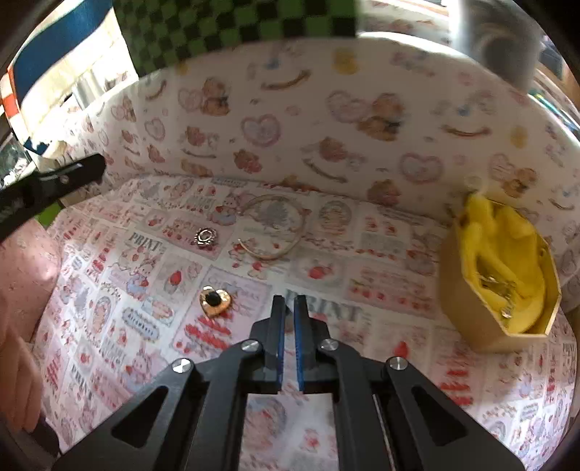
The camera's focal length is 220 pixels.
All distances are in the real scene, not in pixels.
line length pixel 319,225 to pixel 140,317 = 17 cm
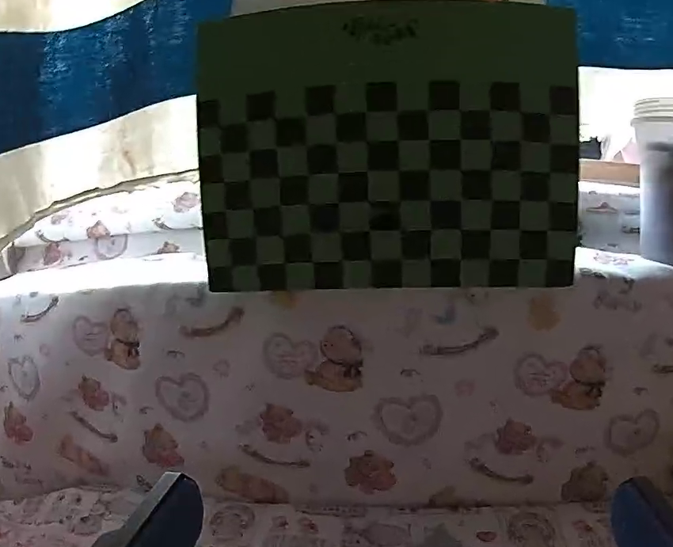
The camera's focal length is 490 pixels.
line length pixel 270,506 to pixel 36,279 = 24 cm
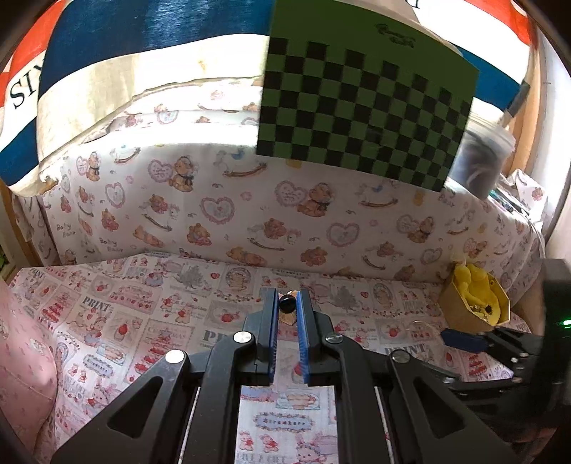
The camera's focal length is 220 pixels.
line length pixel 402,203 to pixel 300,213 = 11 cm
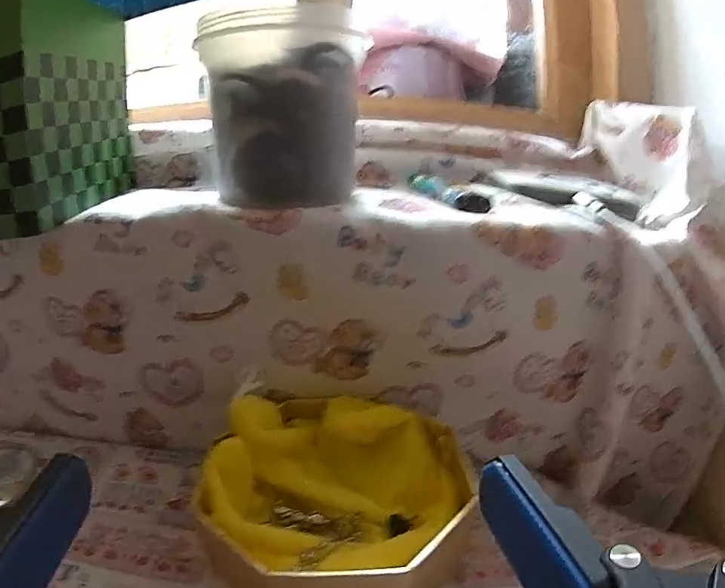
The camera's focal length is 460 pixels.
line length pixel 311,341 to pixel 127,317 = 10 cm
